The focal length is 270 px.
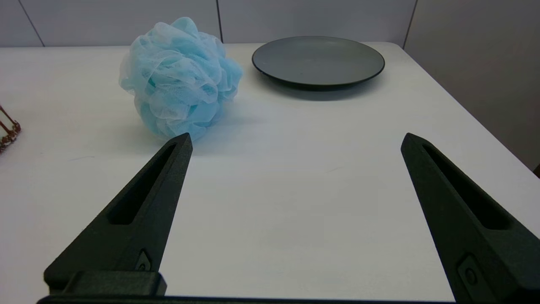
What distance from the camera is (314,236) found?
0.830ft

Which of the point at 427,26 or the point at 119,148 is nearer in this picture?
the point at 119,148

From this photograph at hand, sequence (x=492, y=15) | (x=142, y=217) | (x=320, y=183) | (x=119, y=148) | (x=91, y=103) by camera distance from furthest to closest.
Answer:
(x=492, y=15) → (x=91, y=103) → (x=119, y=148) → (x=320, y=183) → (x=142, y=217)

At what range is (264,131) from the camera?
371 millimetres

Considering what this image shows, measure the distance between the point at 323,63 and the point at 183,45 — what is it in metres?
0.288

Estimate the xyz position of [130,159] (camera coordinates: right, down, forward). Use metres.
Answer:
(-0.174, 0.007, 0.337)

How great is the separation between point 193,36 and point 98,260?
0.943ft

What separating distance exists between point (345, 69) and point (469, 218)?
44.0cm

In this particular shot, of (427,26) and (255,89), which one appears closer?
(255,89)

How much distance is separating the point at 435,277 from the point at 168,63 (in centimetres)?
31.9

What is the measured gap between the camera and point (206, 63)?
305 millimetres

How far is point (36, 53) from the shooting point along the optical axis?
0.615 m

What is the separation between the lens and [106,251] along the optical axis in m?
0.072

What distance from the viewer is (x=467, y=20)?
0.551m

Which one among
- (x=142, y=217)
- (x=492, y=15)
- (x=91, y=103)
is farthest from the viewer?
(x=492, y=15)

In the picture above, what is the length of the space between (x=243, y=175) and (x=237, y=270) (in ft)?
0.356

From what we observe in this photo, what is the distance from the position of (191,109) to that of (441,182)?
0.930 feet

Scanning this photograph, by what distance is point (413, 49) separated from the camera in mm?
607

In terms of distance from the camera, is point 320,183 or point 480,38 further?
point 480,38

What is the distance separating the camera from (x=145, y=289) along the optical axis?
0.205ft

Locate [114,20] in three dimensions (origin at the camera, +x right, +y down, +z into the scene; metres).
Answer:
(-0.342, -0.291, 0.592)

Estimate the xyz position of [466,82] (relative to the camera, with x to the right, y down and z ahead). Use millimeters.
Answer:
(467, -168, 643)

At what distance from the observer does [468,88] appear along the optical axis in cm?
65.1
